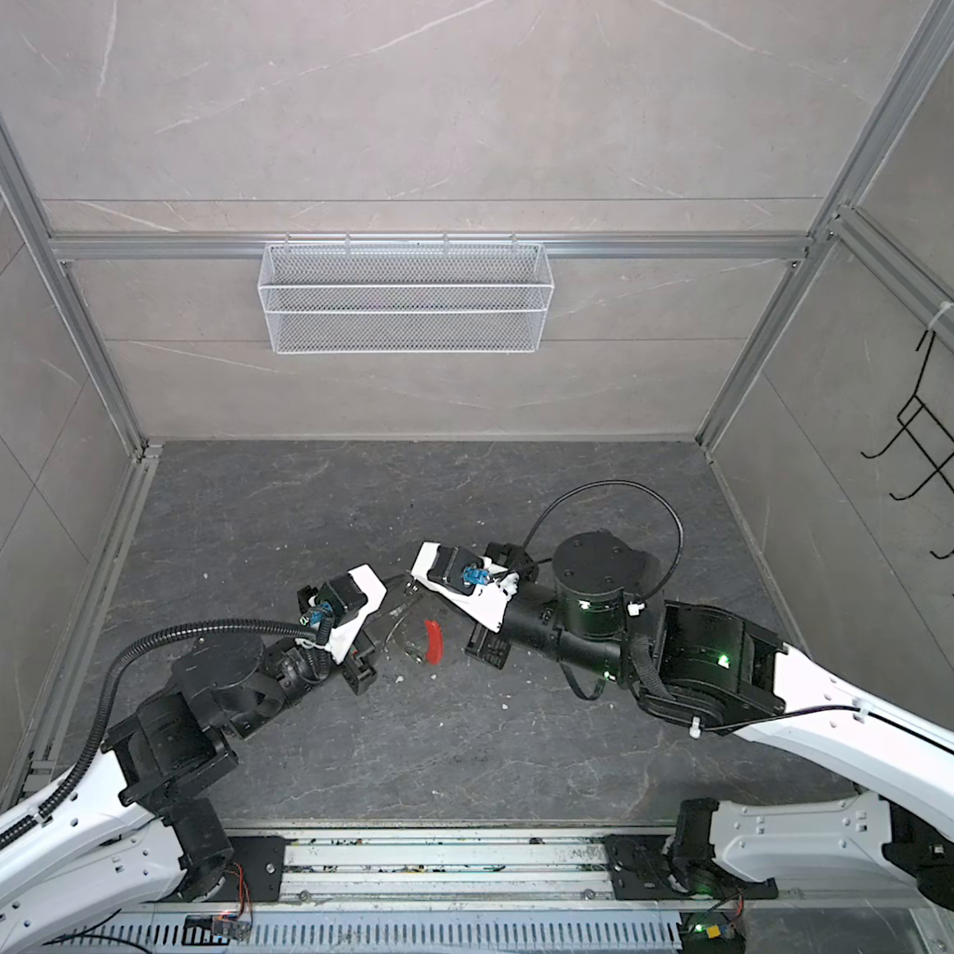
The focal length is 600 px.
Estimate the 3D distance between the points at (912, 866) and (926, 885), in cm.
1.5
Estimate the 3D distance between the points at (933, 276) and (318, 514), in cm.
94.6
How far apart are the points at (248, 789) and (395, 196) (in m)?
0.868
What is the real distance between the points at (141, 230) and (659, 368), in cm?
92.9
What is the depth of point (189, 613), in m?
0.983
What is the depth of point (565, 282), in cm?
98.8
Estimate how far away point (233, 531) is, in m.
1.088
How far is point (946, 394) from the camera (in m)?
0.746
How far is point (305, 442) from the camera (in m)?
1.227
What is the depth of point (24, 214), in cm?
87.2
